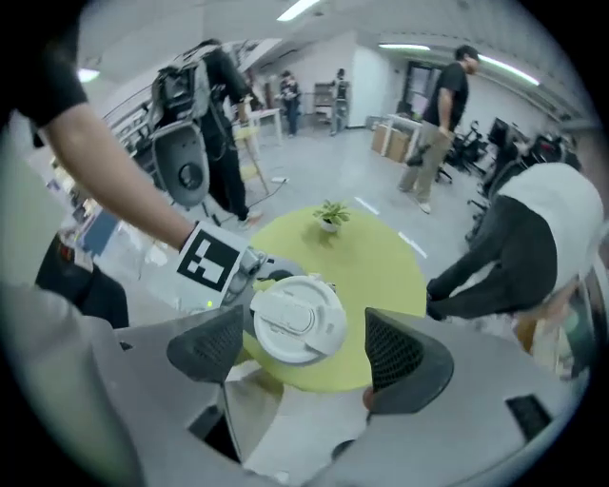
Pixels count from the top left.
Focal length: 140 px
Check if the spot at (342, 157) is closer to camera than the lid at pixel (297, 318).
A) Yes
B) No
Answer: B)
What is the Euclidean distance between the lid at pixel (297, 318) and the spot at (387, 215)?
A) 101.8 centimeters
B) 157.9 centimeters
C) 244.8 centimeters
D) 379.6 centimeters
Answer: B)
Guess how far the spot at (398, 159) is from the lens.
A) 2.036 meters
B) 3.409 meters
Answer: A)
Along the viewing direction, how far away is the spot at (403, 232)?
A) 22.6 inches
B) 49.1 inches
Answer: B)
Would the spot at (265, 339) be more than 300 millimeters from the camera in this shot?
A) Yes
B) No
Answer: B)
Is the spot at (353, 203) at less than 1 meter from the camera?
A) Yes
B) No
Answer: B)
